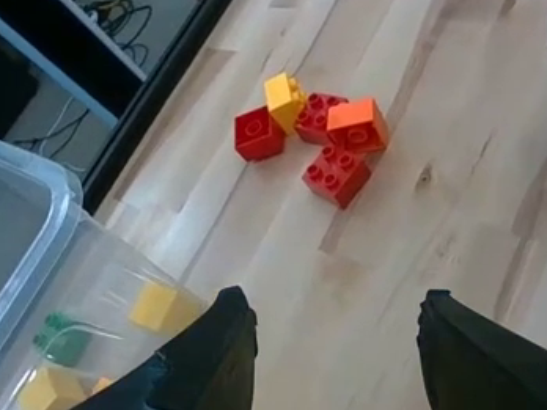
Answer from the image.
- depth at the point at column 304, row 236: 14 in
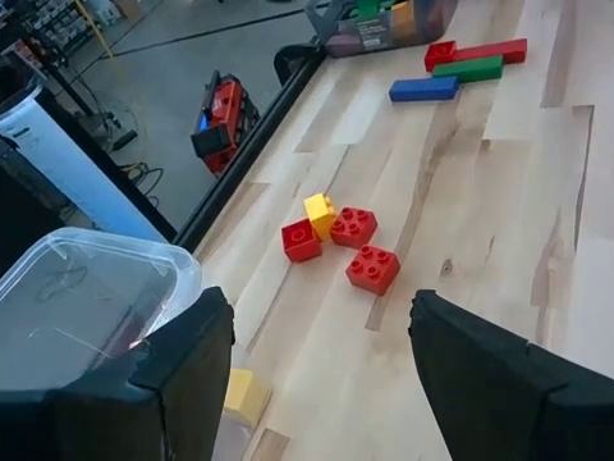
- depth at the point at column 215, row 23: 152 in
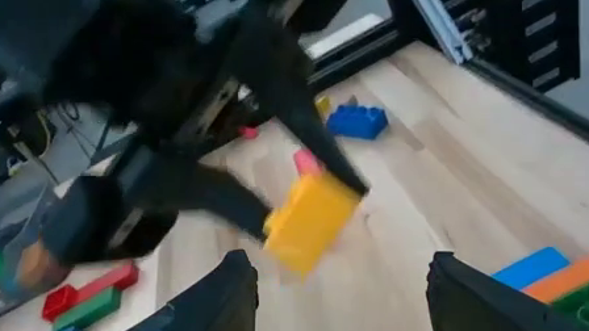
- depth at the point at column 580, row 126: 14 in
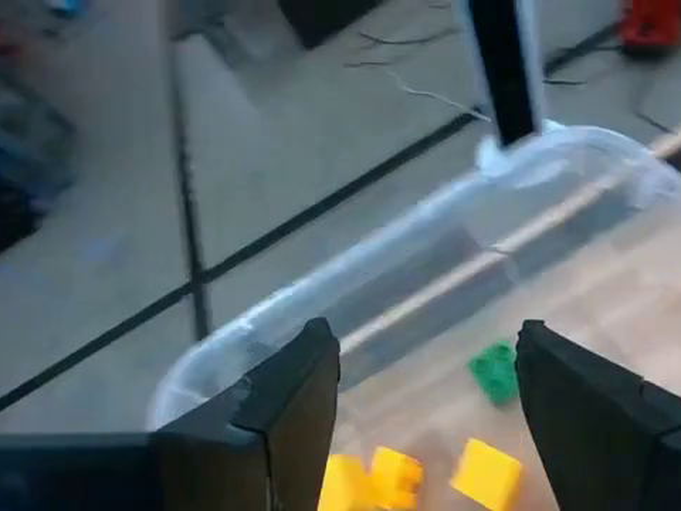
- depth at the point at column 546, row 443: 3 in
